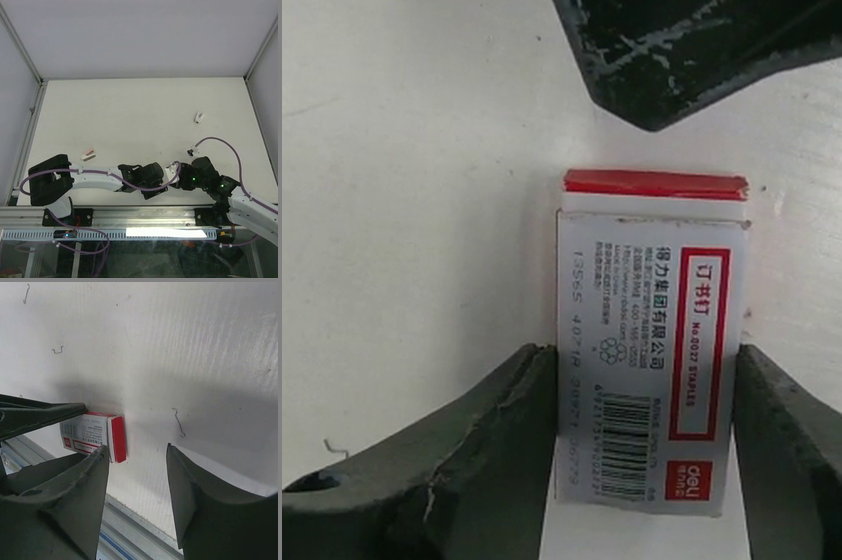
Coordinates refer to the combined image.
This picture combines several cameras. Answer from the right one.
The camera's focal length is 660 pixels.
I'm wondering whether the box at [653, 297] is less wide than 1.7 centimeters.
Options: Yes | No
Answer: No
What is the real-world size of the box at [653, 297] at its longest?
Options: 15.5 centimeters | 7.3 centimeters
Answer: 7.3 centimeters
Looking at this photo, what's the depth of the box at [653, 297]?
Options: 8.0 centimeters | 13.4 centimeters | 4.8 centimeters | 22.3 centimeters
Answer: 13.4 centimeters
